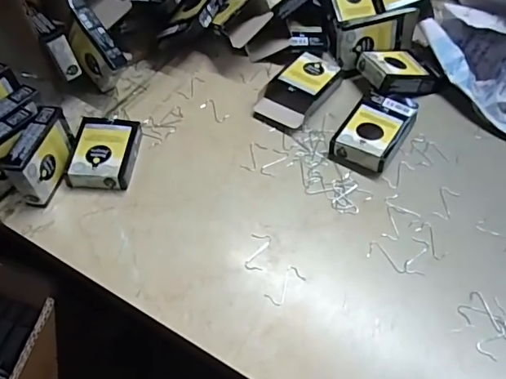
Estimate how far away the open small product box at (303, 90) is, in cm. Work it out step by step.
Edges: (330, 60), (271, 121)
True span ≈ 9.0 cm
Apparent span = √((330 − 271)² + (121 − 60)²) = 85 px
Focal length ≈ 470 px
Distance = focal length × true span ÷ apparent span = 470 × 9.0 ÷ 85 = 49.8 cm
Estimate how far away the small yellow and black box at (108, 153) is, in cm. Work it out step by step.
Edges: (72, 153), (138, 153)
True span ≈ 6.3 cm
Apparent span = 138 − 72 = 66 px
Distance = focal length × true span ÷ apparent span = 470 × 6.3 ÷ 66 = 44.9 cm
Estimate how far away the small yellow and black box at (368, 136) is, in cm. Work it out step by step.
Edges: (396, 95), (350, 164)
True span ≈ 8.2 cm
Apparent span = √((396 − 350)² + (164 − 95)²) = 83 px
Distance = focal length × true span ÷ apparent span = 470 × 8.2 ÷ 83 = 46.4 cm
